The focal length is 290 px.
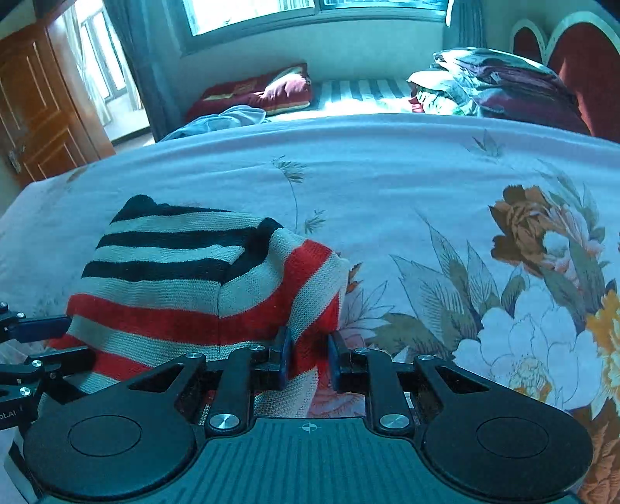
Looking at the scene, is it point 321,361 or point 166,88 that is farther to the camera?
point 166,88

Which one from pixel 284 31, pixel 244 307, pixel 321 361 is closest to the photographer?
pixel 321 361

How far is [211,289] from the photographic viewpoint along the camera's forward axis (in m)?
0.16

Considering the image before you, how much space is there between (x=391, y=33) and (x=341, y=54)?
32.5 cm

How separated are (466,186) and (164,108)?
1905 mm

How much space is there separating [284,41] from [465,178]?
163.3cm

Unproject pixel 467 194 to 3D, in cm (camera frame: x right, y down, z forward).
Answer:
(14.5, -6.8, 23.3)

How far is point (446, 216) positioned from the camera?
8.69 inches

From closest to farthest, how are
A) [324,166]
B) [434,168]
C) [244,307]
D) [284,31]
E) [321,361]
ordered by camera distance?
[321,361], [244,307], [434,168], [324,166], [284,31]

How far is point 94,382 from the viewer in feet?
0.40

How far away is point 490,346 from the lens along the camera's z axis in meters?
0.15

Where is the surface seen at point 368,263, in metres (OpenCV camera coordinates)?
(0.042, -0.004, 0.207)

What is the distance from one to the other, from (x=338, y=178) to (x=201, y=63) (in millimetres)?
1769

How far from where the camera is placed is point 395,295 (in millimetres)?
187

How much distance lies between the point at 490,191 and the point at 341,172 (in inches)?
5.93

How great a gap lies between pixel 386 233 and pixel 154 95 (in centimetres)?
190.4

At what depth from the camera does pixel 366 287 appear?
0.638 feet

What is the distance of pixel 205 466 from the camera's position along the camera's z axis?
0.138 feet

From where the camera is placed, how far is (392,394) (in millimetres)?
68

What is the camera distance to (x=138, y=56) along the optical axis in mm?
1180

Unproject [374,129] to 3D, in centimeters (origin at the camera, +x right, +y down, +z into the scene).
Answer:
(7.9, -17.1, 32.2)

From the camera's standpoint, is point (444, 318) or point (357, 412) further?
point (444, 318)

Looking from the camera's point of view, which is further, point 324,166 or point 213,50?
point 213,50
